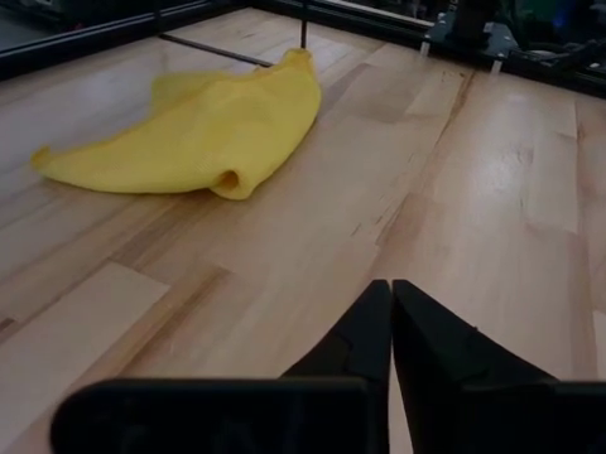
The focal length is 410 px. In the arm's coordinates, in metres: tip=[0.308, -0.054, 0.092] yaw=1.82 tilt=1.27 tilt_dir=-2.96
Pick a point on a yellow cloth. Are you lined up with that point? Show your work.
Yellow cloth: at (190, 133)
Spot straight below the gripper: below the picture
Offset right in the picture ≈ -0.120 m
Offset up in the picture ≈ 0.201 m
Picture right, in the arm's axes = (cos(yaw), sin(yaw)) = (cos(1.82), sin(1.82)) = (-0.247, 0.969)
Picture up, in the arm's axes = (-sin(yaw), cos(yaw)) = (-0.969, -0.247)
Move = offset right × picture right + offset up × picture up = -0.120 × (-0.247, 0.969) + 0.201 × (-0.969, -0.247) = (-0.165, -0.166) m
Target = tip + move = (0.308, -0.054) + (-0.165, -0.166) = (0.143, -0.220) m
Length of the move = √((-0.165)² + (-0.166)²) = 0.234 m
Lined up (within 0.02 m)? 0.234 ≥ 0.02, so no
